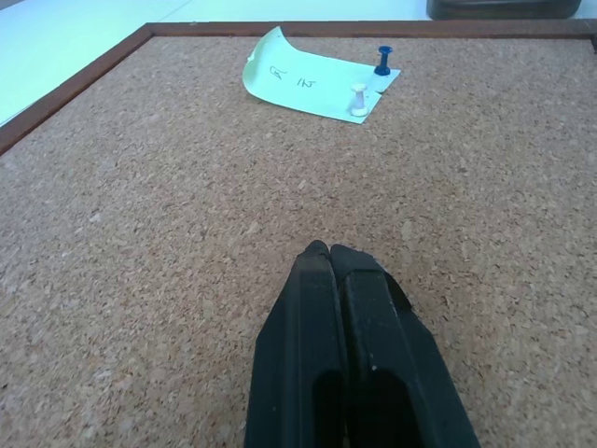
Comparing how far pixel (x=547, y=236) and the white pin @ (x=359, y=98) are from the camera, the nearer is pixel (x=547, y=236).
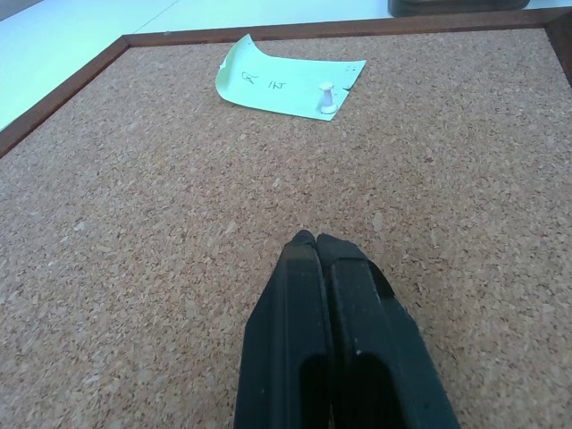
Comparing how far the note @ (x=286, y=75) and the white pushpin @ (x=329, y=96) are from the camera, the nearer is the white pushpin.
